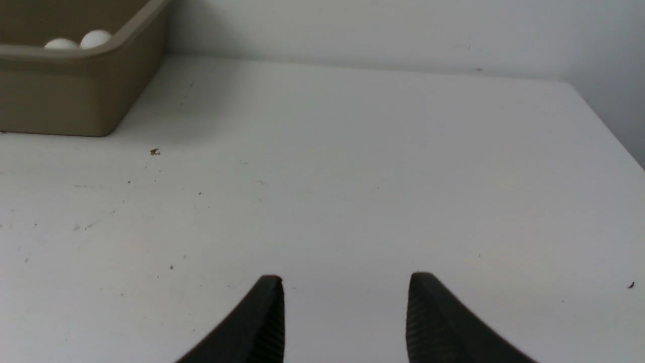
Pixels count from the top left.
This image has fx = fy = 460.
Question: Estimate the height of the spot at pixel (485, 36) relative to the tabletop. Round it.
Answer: approximately 5 cm

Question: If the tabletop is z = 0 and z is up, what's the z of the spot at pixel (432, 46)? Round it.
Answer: approximately 3 cm

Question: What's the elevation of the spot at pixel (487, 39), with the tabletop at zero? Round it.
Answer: approximately 4 cm

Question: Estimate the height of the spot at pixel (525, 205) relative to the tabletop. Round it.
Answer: approximately 0 cm

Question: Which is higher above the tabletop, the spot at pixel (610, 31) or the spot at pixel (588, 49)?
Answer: the spot at pixel (610, 31)

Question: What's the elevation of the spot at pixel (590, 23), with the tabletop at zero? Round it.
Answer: approximately 7 cm

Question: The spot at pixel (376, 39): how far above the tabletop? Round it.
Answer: approximately 3 cm

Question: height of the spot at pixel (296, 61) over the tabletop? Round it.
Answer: approximately 0 cm

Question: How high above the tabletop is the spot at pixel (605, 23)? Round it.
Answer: approximately 7 cm

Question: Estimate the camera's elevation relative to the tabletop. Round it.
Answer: approximately 24 cm

